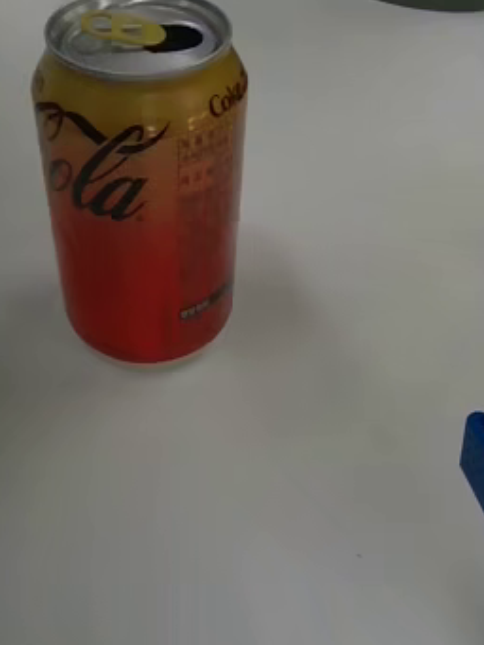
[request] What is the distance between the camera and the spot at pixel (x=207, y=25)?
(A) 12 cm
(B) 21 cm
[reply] B
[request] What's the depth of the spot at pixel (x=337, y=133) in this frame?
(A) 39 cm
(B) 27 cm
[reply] A
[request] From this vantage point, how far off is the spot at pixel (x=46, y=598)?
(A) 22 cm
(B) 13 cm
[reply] A
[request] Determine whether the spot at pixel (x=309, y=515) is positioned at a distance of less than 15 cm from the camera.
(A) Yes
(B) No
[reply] B
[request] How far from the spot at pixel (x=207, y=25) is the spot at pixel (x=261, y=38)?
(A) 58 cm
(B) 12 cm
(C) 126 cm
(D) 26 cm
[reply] D
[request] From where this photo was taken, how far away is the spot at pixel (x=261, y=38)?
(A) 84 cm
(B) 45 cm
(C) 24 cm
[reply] B
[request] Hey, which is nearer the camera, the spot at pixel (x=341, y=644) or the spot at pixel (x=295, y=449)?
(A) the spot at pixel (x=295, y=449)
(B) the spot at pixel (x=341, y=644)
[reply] B
